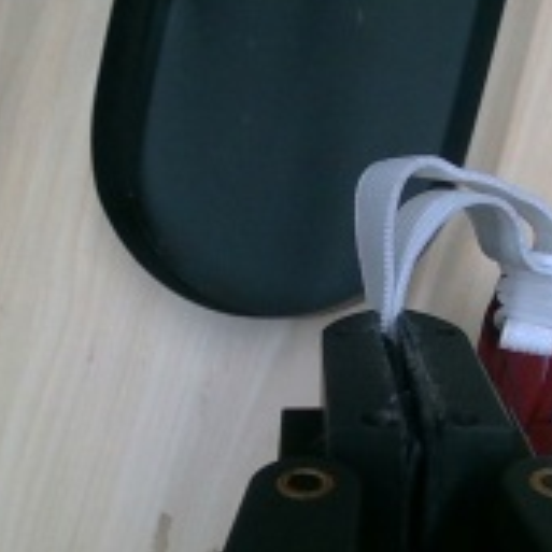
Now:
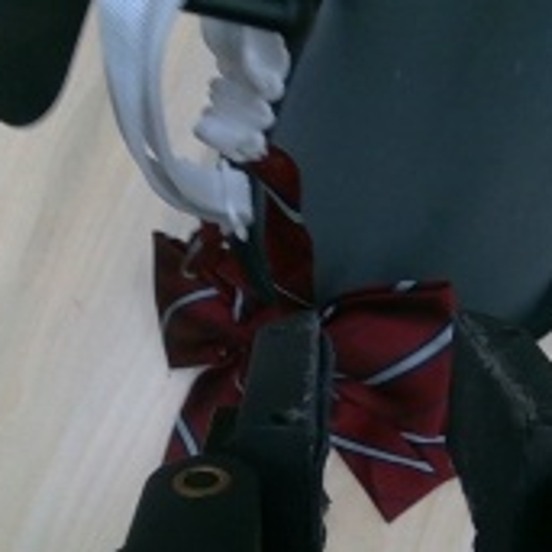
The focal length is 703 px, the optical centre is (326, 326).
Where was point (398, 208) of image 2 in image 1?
[271, 167]
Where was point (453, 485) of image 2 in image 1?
hidden
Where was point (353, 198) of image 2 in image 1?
[229, 165]
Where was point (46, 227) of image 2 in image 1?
out of view
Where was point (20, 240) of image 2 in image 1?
out of view
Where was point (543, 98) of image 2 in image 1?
[388, 40]
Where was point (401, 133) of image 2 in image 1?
[264, 97]
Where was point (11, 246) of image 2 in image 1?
out of view
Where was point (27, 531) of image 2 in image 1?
out of view
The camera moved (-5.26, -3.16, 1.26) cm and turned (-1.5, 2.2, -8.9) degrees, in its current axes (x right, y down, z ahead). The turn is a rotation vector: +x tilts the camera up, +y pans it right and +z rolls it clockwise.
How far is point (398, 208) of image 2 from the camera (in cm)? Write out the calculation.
Match in image 1: (271, 167)
Lens distortion: small
Corrected for the turn = (271, 167) rotated by (1.5, -2.2, 8.9) degrees = (270, 138)
Parallax in x = 270 - 398 = -128 px
Pixels from centre = 270 - 326 = -56 px
Depth = (focal length * move right - pixels from centre * move ahead) / parallax = (703 * (-5.26) - (-56) * 1.26) / (-128) = (-3697.78 - (-70.56)) / (-128) = -3627.22 / (-128) = 28.3 cm
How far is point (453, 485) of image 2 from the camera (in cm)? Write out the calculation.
Match in image 1: hidden, so can't triangulate
Estimated depth ≈ 28.3 cm
